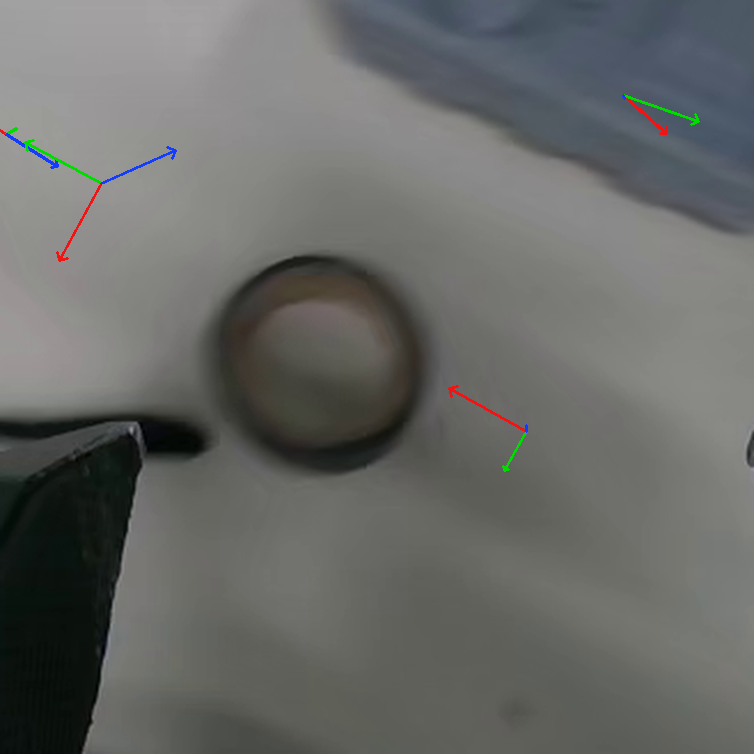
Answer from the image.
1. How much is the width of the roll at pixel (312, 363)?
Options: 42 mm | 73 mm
42 mm
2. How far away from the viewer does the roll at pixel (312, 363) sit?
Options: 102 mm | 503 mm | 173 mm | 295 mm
173 mm
